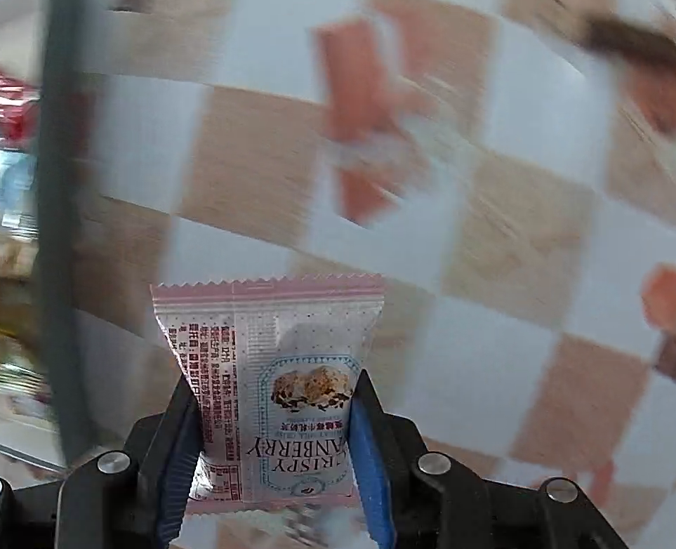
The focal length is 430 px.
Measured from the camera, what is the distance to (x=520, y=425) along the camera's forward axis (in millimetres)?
212

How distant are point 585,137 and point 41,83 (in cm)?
30.8

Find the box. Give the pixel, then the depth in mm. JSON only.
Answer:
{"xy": [57, 210], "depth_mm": 226}

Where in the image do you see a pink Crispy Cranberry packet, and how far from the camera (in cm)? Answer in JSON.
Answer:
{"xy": [270, 365], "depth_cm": 10.0}

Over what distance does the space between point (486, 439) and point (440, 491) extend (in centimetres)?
16.5

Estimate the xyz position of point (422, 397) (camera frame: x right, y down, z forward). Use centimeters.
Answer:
(4.6, 6.4, 21.9)

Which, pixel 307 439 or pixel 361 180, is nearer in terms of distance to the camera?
pixel 307 439

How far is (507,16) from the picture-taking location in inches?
7.41

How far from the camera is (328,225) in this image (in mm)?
218

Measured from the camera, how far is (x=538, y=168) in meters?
0.196

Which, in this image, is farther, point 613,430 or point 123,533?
point 613,430

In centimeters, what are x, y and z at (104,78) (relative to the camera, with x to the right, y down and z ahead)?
(-14.4, -12.5, 22.4)

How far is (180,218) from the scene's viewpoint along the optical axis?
23.1cm

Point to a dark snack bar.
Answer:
(629,40)

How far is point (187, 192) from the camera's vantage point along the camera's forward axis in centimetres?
22.9

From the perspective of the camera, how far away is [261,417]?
103 millimetres

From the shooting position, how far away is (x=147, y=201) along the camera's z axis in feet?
0.767

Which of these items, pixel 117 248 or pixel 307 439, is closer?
pixel 307 439

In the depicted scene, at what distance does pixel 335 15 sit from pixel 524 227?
14.7 centimetres
